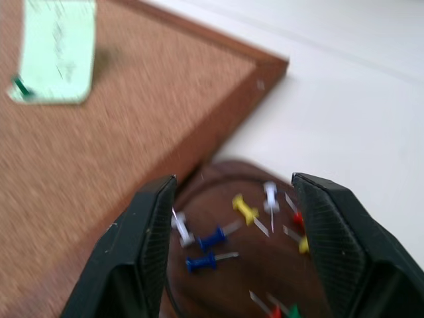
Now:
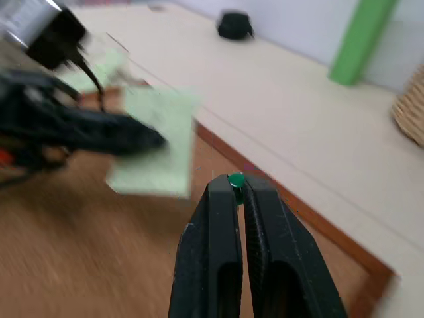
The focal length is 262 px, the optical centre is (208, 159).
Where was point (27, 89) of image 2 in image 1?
out of view
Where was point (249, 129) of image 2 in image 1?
out of view
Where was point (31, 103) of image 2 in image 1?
out of view
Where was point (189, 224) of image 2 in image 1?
on the gripper
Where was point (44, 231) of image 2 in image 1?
out of view
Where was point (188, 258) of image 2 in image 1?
on the gripper
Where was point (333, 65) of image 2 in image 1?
out of view
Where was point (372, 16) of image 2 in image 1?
out of view
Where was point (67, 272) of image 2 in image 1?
out of view
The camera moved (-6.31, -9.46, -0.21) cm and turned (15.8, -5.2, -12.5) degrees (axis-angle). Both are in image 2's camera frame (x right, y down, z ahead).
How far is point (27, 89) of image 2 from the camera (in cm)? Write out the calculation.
Match in image 1: out of view, so can't triangulate
Depth by eye ≈ 15.8 cm
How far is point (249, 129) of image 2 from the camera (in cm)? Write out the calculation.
Match in image 1: out of view, so can't triangulate
Depth by eye ≈ 37.4 cm
